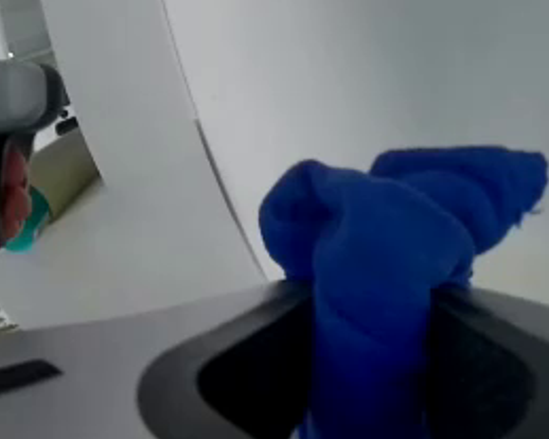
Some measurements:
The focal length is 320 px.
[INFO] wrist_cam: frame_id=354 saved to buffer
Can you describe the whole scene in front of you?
A crumpled blue cloth is at your gripper, whose dark and grey parts fill the bottom of the view. Behind it are large, plain white and grey surfaces with a thin dark seam between them. At the left edge, part of a hand grips a grey and black object, near something teal.

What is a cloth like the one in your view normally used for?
It is normally used for wiping or drying things.

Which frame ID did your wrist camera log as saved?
Frame 354

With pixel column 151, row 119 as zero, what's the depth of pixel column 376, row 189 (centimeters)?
-63.5

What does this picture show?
A bunched-up blue cloth is held at the gripper in front of pale, smooth surfaces, with part of a hand holding something at the left edge.

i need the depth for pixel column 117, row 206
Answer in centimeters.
75.2

